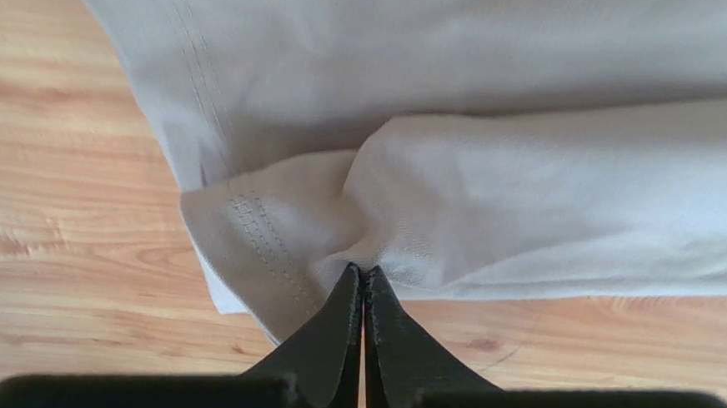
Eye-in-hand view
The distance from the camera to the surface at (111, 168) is eight inches.
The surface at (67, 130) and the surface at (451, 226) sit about five inches from each other.
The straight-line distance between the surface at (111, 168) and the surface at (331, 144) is three inches.
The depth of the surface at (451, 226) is seven inches.
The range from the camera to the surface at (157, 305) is ten inches.
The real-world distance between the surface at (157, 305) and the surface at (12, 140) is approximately four inches.
